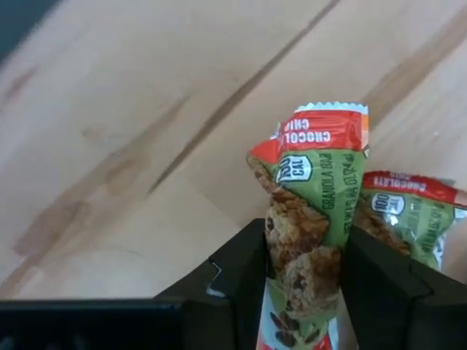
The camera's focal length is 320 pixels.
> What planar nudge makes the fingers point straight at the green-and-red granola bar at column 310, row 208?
0.0 in to the right / 0.7 in up.
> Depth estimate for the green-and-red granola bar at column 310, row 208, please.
3.4 in.
